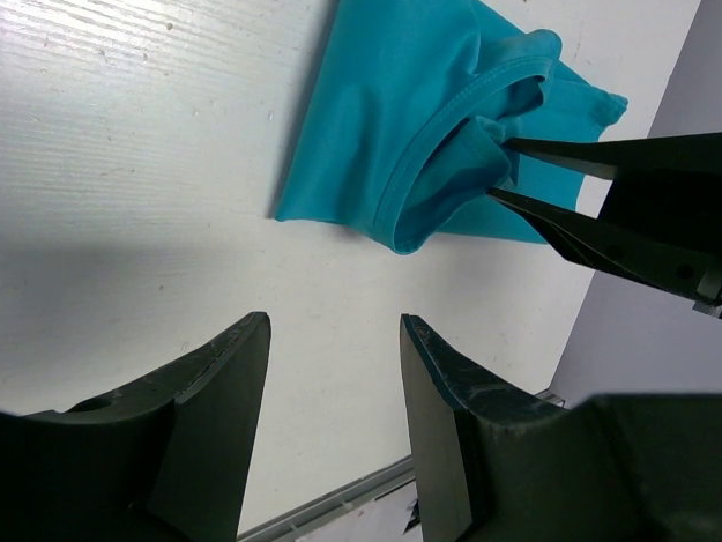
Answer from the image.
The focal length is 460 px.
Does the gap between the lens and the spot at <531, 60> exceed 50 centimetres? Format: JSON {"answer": false}
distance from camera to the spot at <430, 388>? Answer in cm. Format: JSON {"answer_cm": 9}
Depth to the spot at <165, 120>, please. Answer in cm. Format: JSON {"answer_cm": 23}
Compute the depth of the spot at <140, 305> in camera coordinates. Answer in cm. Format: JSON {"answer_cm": 26}
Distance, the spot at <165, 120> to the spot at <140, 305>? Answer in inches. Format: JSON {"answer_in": 4}
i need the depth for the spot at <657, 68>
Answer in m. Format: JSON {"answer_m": 0.59}
